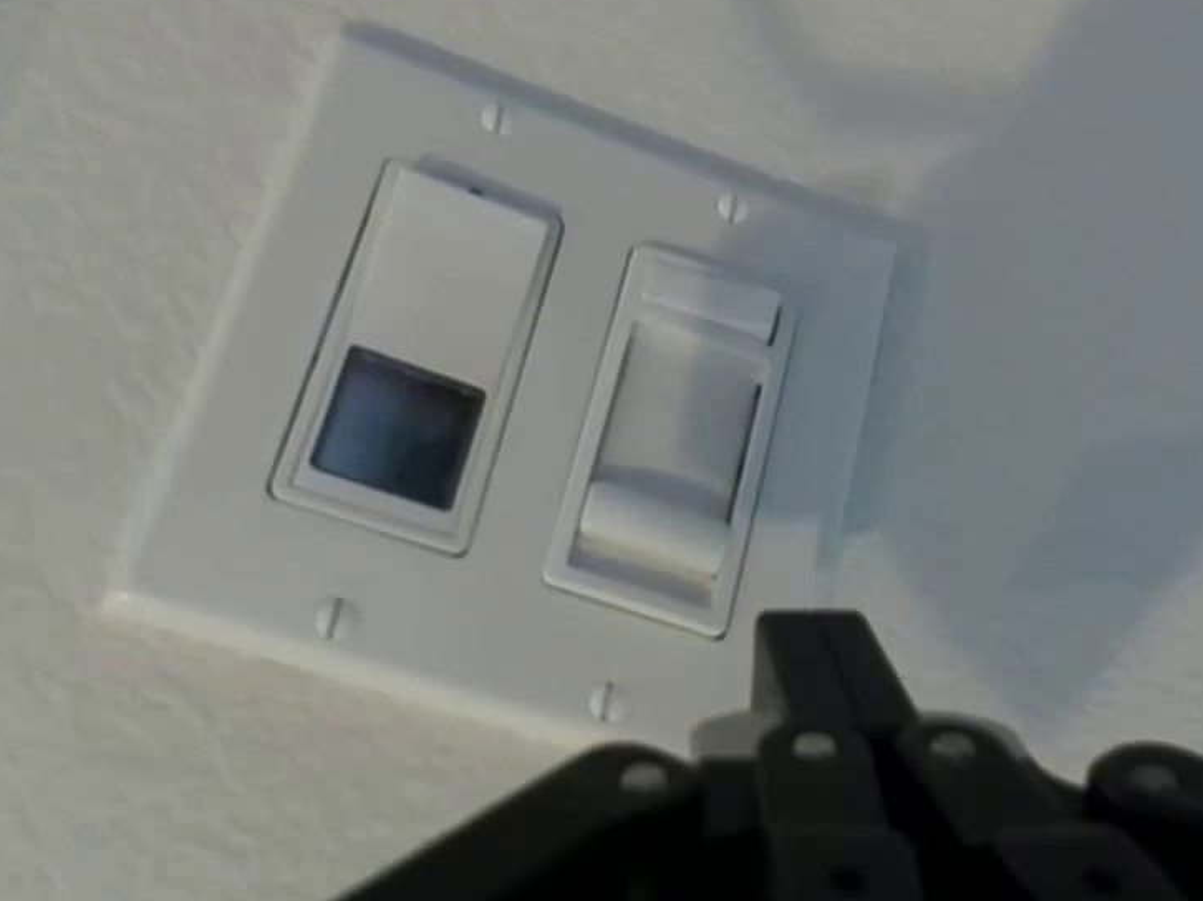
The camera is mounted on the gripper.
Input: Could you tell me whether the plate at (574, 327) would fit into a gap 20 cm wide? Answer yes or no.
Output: Yes.
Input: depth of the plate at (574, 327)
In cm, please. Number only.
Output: 21.5
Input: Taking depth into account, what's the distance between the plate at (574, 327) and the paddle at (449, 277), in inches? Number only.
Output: 0.9
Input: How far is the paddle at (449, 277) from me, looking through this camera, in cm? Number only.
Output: 21.2
